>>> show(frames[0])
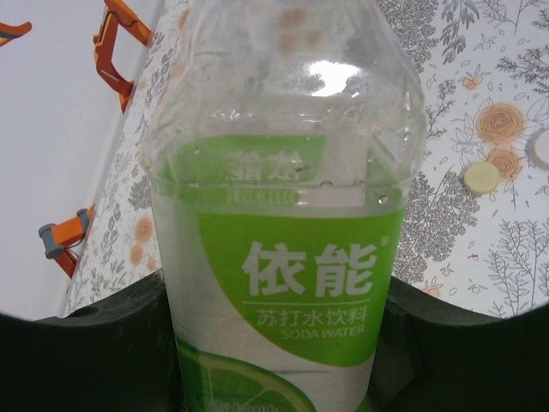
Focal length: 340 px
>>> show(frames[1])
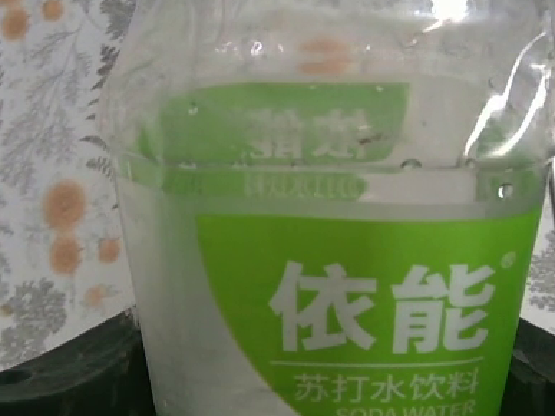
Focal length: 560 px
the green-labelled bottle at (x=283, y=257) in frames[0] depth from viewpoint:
6.3 cm
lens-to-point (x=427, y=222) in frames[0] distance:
34.2 cm
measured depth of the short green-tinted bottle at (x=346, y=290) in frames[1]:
6.2 cm
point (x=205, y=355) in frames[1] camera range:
7.0 cm
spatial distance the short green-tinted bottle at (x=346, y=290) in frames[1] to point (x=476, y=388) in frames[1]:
2.4 cm
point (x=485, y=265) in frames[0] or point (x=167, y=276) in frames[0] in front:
Point (x=167, y=276) in frames[0]
